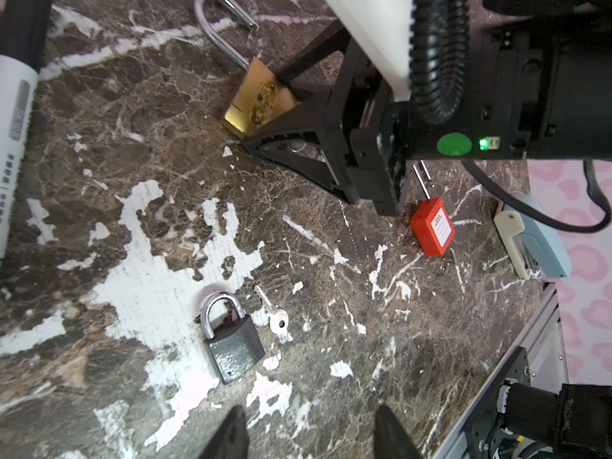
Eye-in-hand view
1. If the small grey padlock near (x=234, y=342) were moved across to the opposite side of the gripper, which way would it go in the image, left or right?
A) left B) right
B
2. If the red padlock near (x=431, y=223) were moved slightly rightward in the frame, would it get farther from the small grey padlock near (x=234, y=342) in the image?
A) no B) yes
B
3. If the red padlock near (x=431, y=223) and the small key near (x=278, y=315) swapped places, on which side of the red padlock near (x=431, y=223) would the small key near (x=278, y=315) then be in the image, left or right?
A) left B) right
B
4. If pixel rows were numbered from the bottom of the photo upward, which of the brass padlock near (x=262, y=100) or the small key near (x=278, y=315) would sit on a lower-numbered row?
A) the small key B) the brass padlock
A
